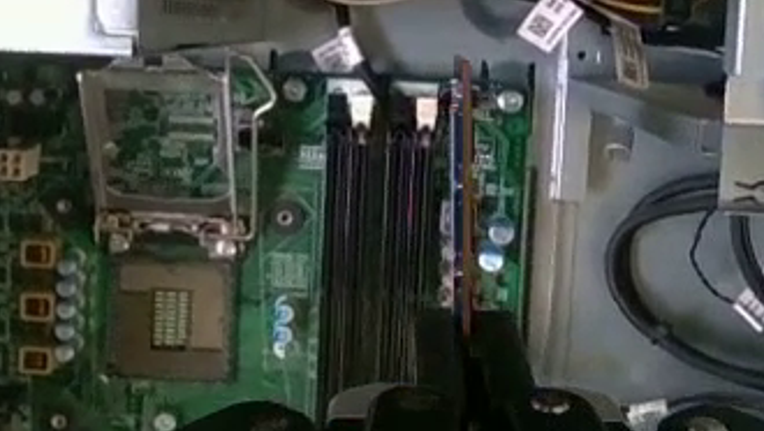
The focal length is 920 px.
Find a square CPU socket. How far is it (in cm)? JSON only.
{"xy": [170, 304], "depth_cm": 31.2}
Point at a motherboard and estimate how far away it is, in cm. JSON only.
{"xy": [86, 258], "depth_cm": 31.1}
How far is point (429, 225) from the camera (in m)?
0.305
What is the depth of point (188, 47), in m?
0.209
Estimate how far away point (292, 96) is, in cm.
30.8
